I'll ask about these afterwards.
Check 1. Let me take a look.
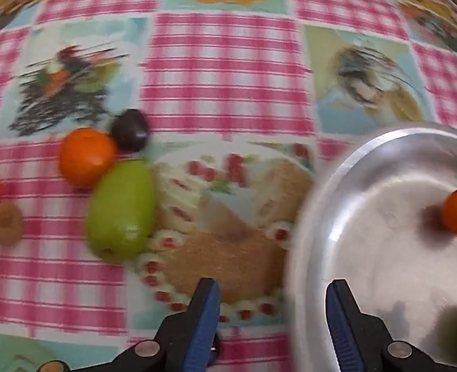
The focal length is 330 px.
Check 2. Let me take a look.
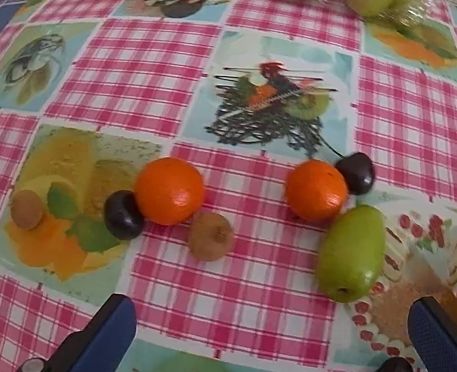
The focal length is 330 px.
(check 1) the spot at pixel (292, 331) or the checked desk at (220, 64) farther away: checked desk at (220, 64)
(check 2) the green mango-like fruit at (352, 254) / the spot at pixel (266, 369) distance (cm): 7.8
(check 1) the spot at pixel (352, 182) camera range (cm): 18.4
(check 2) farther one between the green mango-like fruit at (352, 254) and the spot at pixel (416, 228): spot at pixel (416, 228)
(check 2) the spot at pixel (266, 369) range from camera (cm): 15.7
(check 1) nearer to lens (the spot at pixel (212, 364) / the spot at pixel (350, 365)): spot at pixel (350, 365)
